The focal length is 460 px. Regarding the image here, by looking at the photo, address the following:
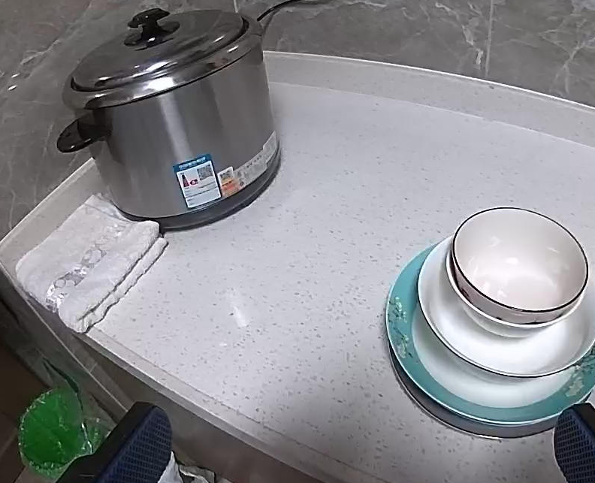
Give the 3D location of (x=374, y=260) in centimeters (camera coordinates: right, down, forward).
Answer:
(8.4, 2.0, 50.2)

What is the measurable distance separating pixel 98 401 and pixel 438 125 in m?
0.949

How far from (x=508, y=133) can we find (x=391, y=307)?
1.359ft

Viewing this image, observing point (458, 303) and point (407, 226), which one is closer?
point (458, 303)

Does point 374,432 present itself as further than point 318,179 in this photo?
No

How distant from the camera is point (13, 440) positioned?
3.893 ft

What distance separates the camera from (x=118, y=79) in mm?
457

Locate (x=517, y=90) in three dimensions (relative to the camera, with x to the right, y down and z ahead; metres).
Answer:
(0.326, -0.239, 0.624)

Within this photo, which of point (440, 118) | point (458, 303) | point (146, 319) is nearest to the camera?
point (458, 303)

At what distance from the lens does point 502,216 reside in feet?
1.229

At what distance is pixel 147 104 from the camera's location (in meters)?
0.464

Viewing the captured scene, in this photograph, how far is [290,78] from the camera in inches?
33.03

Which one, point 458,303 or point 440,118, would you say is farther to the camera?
point 440,118

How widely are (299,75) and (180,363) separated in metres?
0.586

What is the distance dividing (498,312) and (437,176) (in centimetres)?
30.8

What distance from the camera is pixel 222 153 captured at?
0.524 metres

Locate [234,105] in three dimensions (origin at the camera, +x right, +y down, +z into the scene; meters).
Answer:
(-0.075, -0.154, 0.509)

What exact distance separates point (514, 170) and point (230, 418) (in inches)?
18.95

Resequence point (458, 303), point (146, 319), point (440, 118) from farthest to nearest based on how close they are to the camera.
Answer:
point (440, 118) → point (146, 319) → point (458, 303)

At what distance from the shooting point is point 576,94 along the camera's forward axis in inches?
22.76

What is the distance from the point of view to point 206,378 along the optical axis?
0.430 meters

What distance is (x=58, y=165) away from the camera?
0.605 meters

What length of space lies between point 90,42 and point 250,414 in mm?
548
